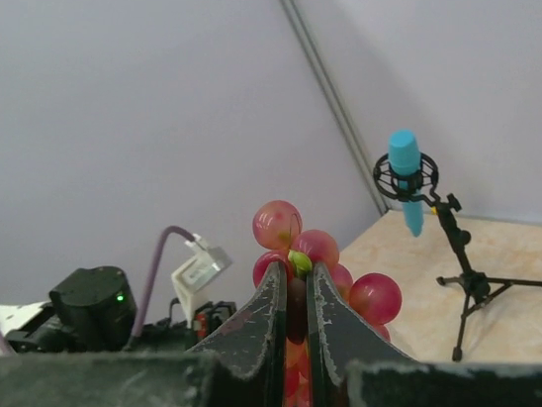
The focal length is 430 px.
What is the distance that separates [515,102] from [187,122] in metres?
0.63

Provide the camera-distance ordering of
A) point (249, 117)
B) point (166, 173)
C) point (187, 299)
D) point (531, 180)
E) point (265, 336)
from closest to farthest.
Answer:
point (265, 336)
point (187, 299)
point (531, 180)
point (166, 173)
point (249, 117)

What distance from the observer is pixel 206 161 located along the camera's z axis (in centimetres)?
94.2

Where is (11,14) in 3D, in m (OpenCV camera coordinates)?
(-0.441, -0.323, 0.775)

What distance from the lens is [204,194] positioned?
0.94 meters

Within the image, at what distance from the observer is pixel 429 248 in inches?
33.81

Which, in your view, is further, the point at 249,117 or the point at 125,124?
the point at 249,117

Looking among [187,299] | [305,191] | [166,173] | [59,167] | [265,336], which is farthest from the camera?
[305,191]

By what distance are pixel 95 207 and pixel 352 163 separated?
24.41 inches

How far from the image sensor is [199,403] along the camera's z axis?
0.104ft

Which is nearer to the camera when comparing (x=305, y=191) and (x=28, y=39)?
(x=28, y=39)

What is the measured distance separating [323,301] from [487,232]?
82.2 centimetres

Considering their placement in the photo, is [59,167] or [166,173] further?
[166,173]

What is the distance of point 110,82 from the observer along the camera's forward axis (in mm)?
850

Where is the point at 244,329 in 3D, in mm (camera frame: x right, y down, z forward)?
(-5, 25, 87)

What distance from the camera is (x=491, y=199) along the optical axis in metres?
0.85

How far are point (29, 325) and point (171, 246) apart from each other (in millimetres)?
438

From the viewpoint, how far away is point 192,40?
91.4 cm

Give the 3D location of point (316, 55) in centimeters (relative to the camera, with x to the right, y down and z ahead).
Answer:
(11.0, -35.6, 103.1)

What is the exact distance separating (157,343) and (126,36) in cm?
65.3

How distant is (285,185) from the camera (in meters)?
1.03

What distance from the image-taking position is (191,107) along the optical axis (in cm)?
92.1

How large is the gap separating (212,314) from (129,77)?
612mm
